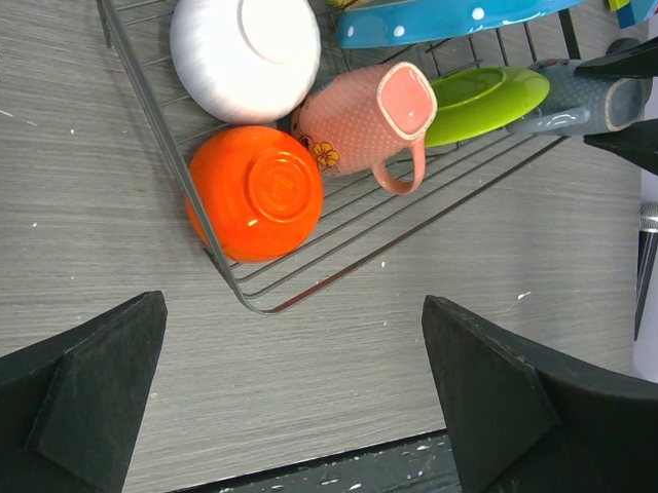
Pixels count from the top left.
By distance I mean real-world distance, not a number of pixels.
The segment joining the point at x=39, y=214 and the point at x=140, y=380 has a length of 0.244 m.
In this image, the depth of the point at x=131, y=32 is roughly 0.331 m.
Seen from the camera, of the point at x=39, y=214 and the point at x=185, y=454 the further one is the point at x=185, y=454.
Of the point at x=435, y=426 and the point at x=343, y=282, the more distant from the viewpoint is the point at x=435, y=426.
From the camera, the point at x=286, y=272 is more distant than the point at x=140, y=380 by 0.285 m.
The straight-line distance between the point at x=131, y=32 and the point at x=435, y=426 is 0.496 m.
The estimated distance from the point at x=286, y=272 to the point at x=185, y=454 is 0.176 m.
